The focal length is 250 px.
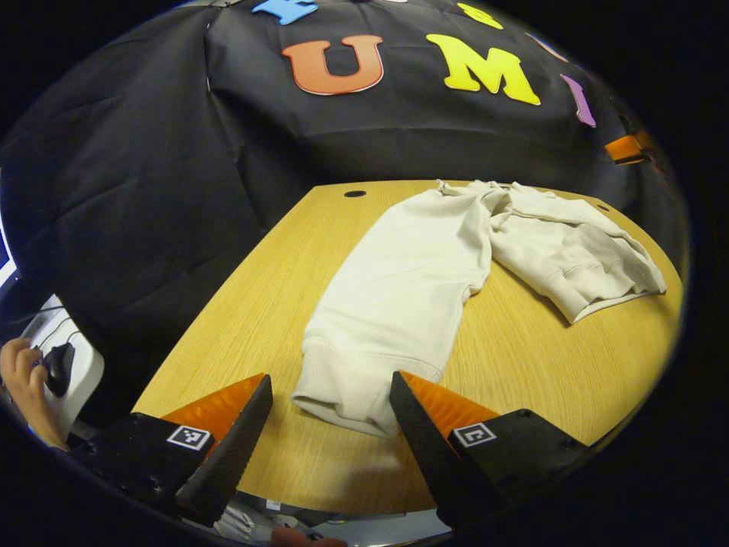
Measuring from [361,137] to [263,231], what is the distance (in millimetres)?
460

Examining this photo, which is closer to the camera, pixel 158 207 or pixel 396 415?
pixel 396 415

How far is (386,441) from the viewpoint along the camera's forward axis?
0.115m

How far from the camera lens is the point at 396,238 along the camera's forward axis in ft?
1.025

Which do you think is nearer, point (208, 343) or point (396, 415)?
point (396, 415)

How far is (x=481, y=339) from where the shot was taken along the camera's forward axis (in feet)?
0.580

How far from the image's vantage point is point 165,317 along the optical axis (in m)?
0.506

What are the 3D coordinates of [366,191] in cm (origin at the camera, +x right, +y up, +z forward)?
(0.9, 22.3, 55.5)

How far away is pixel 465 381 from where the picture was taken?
0.147 meters

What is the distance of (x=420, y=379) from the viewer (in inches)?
5.13

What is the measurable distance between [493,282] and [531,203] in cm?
33.0

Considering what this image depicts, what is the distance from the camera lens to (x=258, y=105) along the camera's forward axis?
0.492 m

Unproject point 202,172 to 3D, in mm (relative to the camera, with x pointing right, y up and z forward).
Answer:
(-430, 323, 500)

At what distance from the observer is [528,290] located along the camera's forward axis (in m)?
0.219

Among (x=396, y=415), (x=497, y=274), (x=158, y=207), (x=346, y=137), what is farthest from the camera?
(x=346, y=137)

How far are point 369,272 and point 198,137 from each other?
64.2 cm

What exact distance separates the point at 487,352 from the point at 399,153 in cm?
62.8

